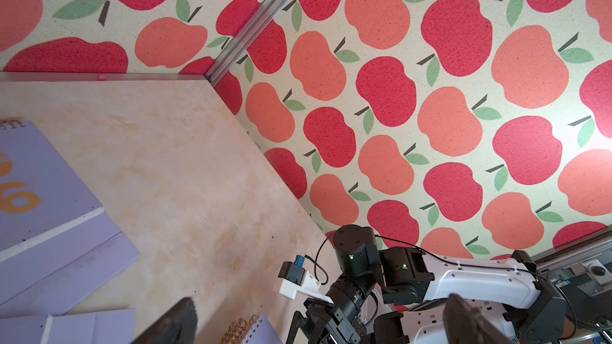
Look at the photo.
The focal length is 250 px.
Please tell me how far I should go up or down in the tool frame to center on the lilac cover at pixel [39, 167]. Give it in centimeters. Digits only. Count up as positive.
-4.3
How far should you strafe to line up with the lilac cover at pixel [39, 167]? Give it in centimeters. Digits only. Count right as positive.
-33.0
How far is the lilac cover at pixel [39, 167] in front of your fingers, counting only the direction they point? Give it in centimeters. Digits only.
19.8
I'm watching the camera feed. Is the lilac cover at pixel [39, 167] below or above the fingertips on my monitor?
above
